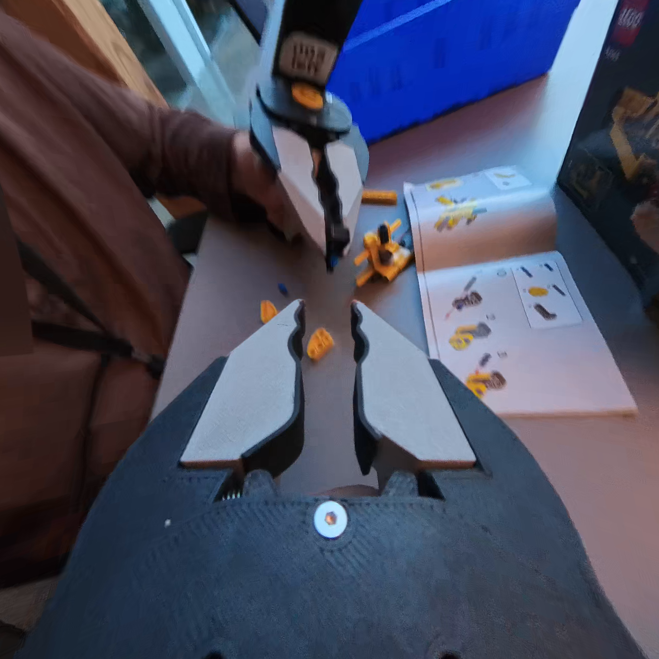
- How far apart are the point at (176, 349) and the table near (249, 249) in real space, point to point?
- about 135 mm
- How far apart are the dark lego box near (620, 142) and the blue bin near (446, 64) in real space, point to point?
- about 213 mm
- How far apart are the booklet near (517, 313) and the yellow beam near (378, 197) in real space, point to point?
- about 180 mm
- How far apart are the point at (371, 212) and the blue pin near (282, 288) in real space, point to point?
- about 126 mm
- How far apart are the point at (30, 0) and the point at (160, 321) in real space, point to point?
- about 926 mm
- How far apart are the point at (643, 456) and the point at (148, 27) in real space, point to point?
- about 5291 mm
